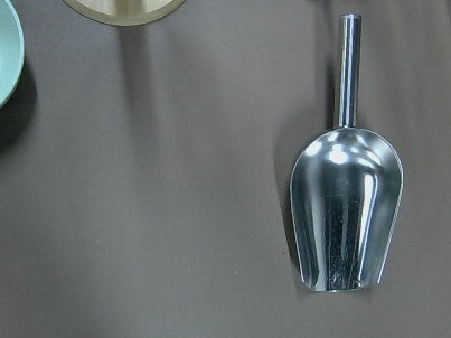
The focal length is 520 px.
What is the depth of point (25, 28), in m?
0.458
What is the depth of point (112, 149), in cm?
45.7
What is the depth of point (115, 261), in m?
0.449
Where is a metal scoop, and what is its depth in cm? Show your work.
Location: (347, 178)
Edge pixels: (308, 147), (401, 165)
Size in pixels = √((401 − 308)² + (165 − 147)²) = 95 px
True size ≈ 8.0 cm
Distance from the camera = focal length × true size / size in pixels = 520 × 8.0 / 95 = 43.8 cm
